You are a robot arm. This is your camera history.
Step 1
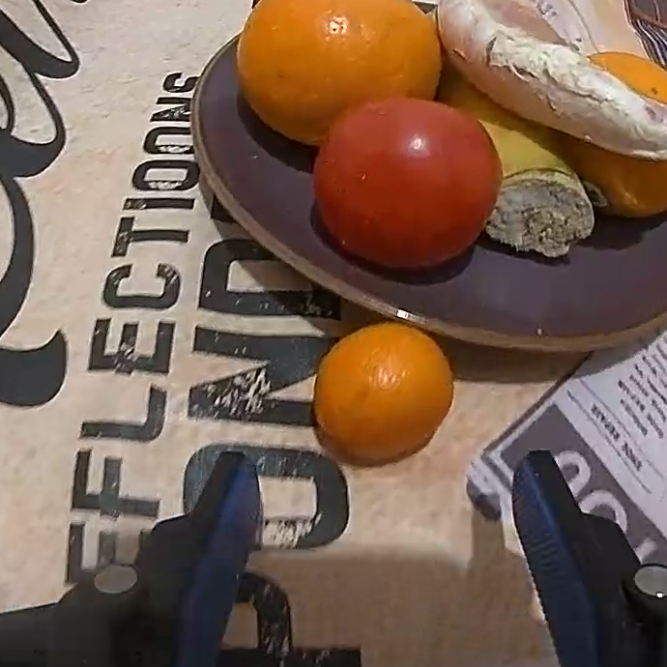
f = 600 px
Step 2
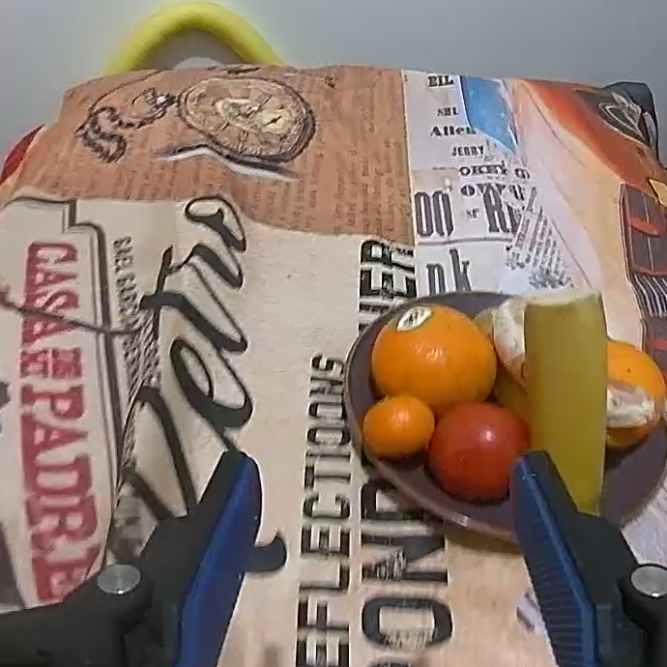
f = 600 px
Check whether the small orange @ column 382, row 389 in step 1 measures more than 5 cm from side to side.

Nope

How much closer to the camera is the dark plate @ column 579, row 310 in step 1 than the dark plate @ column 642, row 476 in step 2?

13.0 cm

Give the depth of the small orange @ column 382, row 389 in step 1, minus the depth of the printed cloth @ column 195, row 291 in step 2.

-21.7 cm

